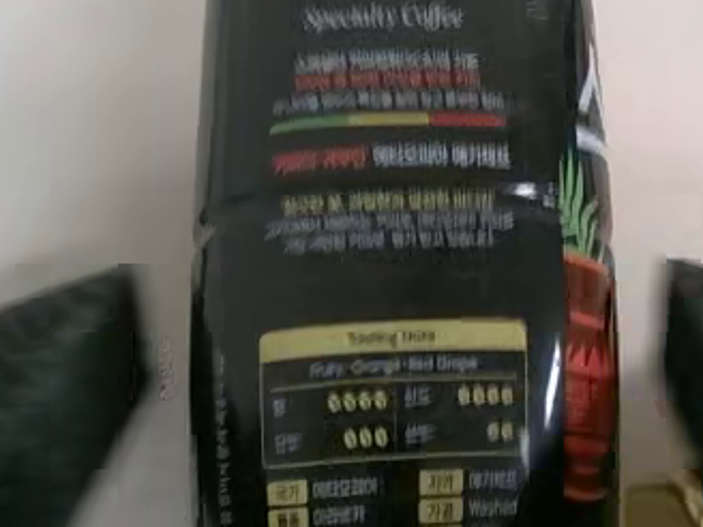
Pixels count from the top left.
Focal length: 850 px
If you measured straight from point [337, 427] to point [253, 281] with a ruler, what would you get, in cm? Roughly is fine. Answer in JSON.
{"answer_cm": 2}
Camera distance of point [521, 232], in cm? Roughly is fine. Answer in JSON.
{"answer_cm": 9}
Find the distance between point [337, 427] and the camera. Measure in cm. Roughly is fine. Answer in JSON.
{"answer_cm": 9}
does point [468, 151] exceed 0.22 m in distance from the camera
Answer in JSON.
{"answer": false}
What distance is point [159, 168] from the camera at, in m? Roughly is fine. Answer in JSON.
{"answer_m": 0.20}
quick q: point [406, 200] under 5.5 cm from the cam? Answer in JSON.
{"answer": false}
